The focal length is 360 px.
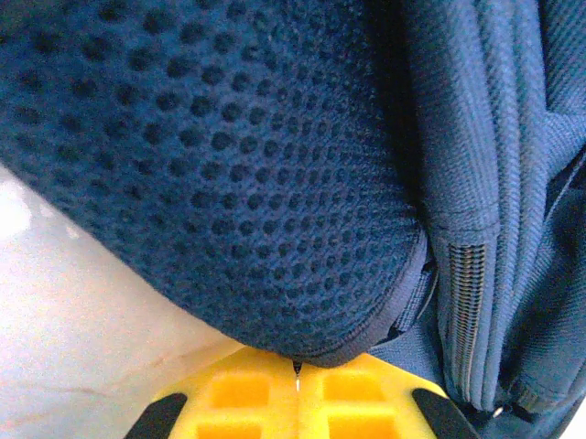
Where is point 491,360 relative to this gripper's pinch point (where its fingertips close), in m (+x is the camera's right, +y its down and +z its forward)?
(0.055, 0.006, 0.009)

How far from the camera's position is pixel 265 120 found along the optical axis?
50 mm

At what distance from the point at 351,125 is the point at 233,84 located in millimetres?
25

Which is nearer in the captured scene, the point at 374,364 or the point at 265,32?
the point at 265,32

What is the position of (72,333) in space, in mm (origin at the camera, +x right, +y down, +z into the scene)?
(-37, 19, 60)

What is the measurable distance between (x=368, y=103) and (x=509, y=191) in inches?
1.24

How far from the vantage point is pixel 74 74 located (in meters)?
0.040

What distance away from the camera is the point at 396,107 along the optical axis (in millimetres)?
68

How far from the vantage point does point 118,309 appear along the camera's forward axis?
0.212ft

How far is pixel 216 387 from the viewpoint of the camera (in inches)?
2.62

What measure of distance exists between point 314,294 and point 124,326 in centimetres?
3.6

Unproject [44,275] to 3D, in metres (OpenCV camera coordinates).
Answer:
(-0.039, 0.009, 0.055)

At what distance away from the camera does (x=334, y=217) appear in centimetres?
6.4

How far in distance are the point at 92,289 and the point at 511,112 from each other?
7.7 centimetres

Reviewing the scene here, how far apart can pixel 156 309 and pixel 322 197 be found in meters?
0.039

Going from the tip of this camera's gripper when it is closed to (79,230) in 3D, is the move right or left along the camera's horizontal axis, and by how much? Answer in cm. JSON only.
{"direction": "left", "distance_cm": 3.6}

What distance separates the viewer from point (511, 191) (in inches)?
2.65

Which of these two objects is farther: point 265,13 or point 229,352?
point 229,352

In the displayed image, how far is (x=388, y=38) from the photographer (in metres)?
0.061

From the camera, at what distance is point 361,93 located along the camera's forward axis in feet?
0.207

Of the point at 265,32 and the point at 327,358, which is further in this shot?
the point at 327,358

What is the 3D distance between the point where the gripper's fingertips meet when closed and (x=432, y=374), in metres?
0.054

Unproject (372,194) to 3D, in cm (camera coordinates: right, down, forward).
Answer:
(1.5, -0.5, 7.0)
